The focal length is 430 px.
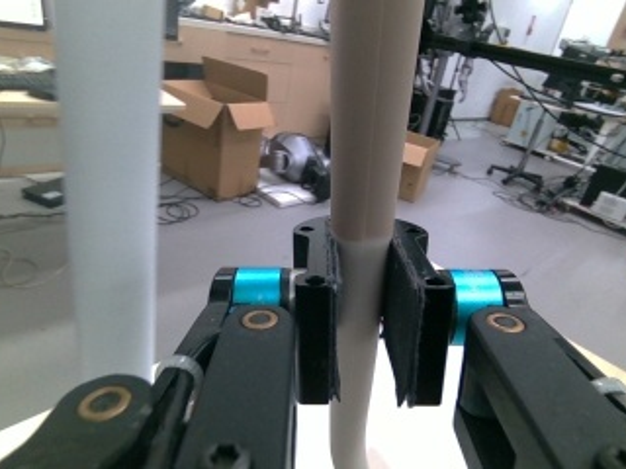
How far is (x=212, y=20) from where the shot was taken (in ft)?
8.303

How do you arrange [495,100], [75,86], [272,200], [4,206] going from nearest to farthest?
[75,86], [4,206], [272,200], [495,100]

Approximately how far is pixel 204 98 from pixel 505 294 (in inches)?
85.82

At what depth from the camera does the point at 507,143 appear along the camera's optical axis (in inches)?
199.88

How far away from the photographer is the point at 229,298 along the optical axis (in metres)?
0.083

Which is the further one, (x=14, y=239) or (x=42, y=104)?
(x=14, y=239)

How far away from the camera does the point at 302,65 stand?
304.5cm

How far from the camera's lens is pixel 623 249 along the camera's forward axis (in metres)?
2.747

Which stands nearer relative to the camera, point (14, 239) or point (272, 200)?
point (14, 239)

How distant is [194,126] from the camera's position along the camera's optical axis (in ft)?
7.269

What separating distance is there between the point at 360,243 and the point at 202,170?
231.4 cm

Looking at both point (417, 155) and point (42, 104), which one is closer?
point (42, 104)

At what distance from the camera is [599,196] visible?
3096mm

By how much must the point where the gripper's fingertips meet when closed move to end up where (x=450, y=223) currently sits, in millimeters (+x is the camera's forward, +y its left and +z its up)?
(2502, -841, 74)

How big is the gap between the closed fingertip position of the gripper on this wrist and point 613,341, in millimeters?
2116

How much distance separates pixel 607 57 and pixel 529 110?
824 mm

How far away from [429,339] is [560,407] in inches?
1.15

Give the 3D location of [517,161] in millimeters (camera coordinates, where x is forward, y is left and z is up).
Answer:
(4445, -2153, 773)

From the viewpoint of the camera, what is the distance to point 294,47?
115.56 inches

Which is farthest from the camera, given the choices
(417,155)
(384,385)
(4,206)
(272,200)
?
(417,155)

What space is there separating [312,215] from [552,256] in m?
1.407

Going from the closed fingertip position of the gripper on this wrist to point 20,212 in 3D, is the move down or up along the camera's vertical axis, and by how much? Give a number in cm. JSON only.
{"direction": "up", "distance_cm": 10.7}

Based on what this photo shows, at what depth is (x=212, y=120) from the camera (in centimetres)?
204.9

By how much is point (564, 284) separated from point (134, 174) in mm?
2467

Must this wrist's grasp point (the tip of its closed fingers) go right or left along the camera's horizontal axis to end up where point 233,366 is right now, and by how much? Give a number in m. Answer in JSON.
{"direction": "left", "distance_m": 0.021}

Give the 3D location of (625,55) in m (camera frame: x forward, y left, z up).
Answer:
(4.088, -3.042, 1.747)

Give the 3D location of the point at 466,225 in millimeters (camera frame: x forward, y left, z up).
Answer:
(2614, -948, 55)
